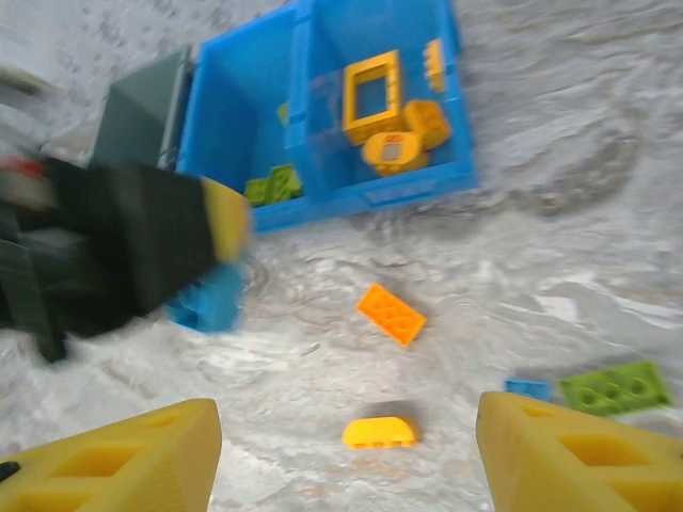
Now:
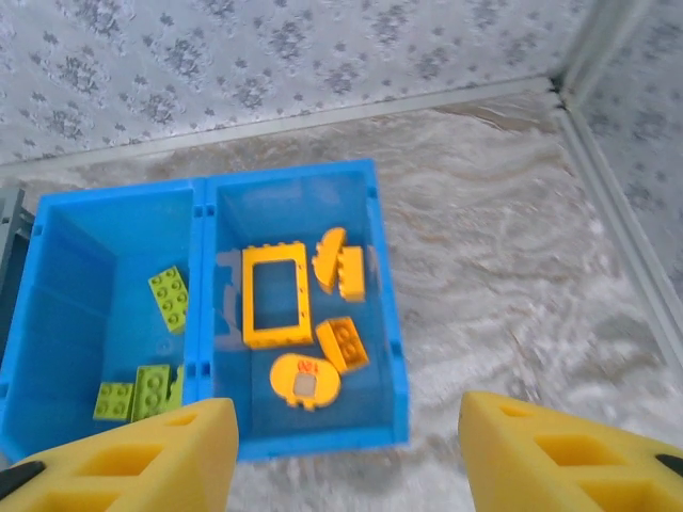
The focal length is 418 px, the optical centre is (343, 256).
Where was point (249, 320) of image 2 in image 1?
[348, 114]
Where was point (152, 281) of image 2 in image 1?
[280, 108]
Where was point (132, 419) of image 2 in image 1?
[268, 202]
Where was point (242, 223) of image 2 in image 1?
[342, 44]
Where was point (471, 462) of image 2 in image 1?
on the gripper
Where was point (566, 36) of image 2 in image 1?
out of view
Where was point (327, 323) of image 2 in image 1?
[412, 103]
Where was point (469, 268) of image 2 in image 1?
[560, 44]
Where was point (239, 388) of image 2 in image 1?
[339, 161]
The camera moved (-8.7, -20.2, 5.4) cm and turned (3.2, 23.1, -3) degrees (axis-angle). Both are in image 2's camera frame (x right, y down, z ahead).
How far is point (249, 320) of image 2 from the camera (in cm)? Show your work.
In image 1: (348, 114)
Lens distortion: small
Corrected for the turn = (348, 114) rotated by (-3.2, -23.1, 3) degrees = (180, 126)
Shift in y = 126 - 320 = -194 px
Pixels from centre = 126 - 256 = -130 px
Depth = (focal length × move down - pixels from centre × move ahead) / shift = (418 × (-20.2) - (-130) × 5.4) / (-194) = (-8443.6 - (-702)) / (-194) = -7741.6 / (-194) = 39.9 cm
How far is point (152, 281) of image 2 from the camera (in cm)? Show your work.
In image 1: (280, 108)
Lens distortion: small
Corrected for the turn = (280, 108) rotated by (-3.2, -23.1, 3) degrees = (98, 105)
Shift in y = 105 - 281 = -176 px
Pixels from centre = 105 - 256 = -151 px
Depth = (focal length × move down - pixels from centre × move ahead) / shift = (418 × (-20.2) - (-151) × 5.4) / (-176) = (-8443.6 - (-815.4)) / (-176) = -7628.2 / (-176) = 43.3 cm
